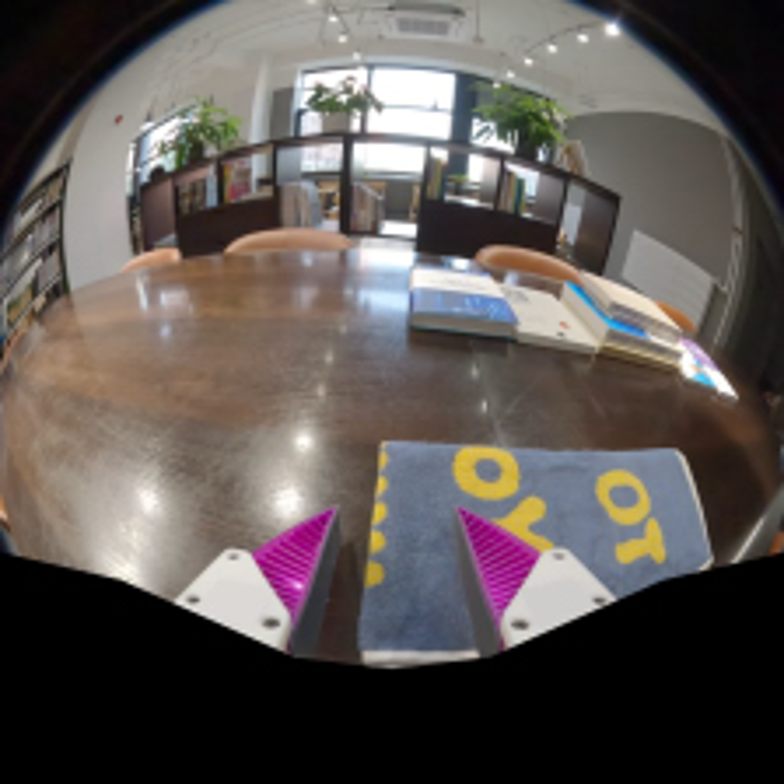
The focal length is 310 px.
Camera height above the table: 20.6 centimeters
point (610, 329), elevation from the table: 4.7 centimeters
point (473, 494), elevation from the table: 1.9 centimeters
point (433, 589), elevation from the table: 2.0 centimeters
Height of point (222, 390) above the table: 0.0 centimeters
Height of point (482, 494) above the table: 2.0 centimeters
